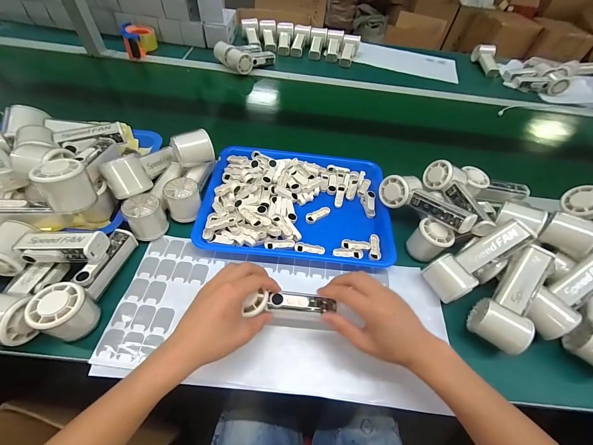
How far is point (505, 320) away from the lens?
0.35 m

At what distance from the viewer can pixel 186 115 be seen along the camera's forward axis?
1114mm

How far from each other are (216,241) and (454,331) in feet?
1.28

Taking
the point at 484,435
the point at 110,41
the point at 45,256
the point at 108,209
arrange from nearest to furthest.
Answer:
the point at 484,435, the point at 45,256, the point at 108,209, the point at 110,41

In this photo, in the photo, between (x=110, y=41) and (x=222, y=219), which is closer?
(x=222, y=219)

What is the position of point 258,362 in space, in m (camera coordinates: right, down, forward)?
(-0.050, 0.188, 0.352)

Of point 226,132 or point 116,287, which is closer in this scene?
point 116,287

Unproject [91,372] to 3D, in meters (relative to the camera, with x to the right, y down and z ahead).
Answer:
(-0.255, 0.186, 0.325)

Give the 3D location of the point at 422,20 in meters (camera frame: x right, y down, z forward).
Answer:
(0.984, -1.578, 2.055)

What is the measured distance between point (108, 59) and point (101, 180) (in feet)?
2.19

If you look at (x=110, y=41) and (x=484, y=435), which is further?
(x=110, y=41)

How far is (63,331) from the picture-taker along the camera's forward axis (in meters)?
0.33

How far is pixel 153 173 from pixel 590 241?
2.270 ft

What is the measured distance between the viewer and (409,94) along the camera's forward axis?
102.3cm

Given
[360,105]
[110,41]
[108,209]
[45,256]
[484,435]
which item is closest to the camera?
[484,435]

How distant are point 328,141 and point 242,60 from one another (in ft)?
1.97

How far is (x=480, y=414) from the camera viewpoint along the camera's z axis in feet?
0.87

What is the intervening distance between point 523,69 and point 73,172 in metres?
1.39

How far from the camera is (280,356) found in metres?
0.35

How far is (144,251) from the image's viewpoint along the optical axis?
0.43 meters

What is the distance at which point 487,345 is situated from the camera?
1.251 feet

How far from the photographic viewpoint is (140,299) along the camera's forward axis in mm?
380

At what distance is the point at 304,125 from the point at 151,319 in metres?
1.08
